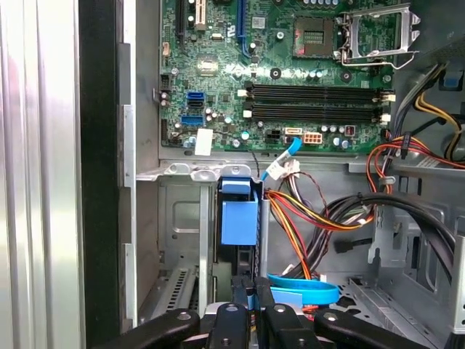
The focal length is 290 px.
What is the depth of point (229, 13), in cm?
29.5
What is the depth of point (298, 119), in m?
0.300
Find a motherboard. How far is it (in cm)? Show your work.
Pixel: (254, 73)
Endpoints: (160, 72), (391, 77)
Size in pixels = √((391 − 160)² + (77 − 72)²) = 231 px
Physical size ≈ 24.3 cm
Distance = focal length × physical size / size in pixels = 290 × 24.3 / 231 = 30.5 cm
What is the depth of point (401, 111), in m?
0.298
